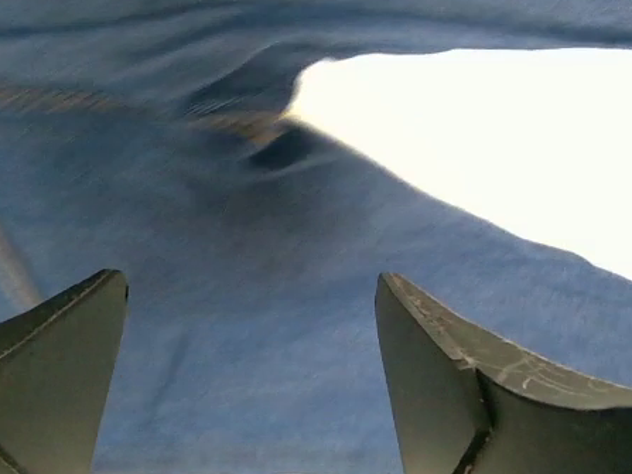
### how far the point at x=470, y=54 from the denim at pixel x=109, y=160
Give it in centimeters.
~12 centimeters

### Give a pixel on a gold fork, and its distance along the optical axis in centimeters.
I can't see the gold fork here.

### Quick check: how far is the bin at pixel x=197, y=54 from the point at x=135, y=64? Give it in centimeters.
I can't tell, because I don't see any bin.

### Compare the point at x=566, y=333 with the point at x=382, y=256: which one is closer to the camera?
Should be the point at x=382, y=256.

